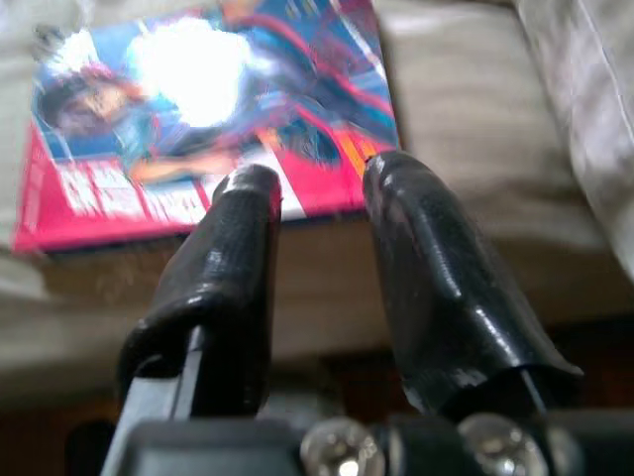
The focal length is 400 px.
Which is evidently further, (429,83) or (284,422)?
(429,83)

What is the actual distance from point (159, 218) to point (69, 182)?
6.2 cm

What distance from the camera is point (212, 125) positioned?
0.22 metres

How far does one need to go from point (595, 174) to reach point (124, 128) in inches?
9.43

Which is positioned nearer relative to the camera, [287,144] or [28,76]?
[287,144]

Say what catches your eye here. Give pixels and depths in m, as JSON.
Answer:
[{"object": "book", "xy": [199, 118], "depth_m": 0.220}]

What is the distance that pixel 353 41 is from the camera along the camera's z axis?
22.4cm

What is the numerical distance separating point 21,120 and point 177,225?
5.15 inches

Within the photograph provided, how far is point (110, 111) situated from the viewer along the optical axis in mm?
230

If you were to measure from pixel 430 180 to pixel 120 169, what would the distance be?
192 millimetres

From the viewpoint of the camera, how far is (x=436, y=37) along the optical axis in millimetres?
222

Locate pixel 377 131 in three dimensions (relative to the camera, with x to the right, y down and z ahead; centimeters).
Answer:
(3.4, -5.3, 20.3)

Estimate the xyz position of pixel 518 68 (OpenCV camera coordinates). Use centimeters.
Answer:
(11.2, -8.9, 21.0)

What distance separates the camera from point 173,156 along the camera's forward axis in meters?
0.21

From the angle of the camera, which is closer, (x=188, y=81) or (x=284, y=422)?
(x=284, y=422)

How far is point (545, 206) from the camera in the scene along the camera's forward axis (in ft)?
0.61

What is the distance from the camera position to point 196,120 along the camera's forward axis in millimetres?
220

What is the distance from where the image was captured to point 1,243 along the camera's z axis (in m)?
0.21
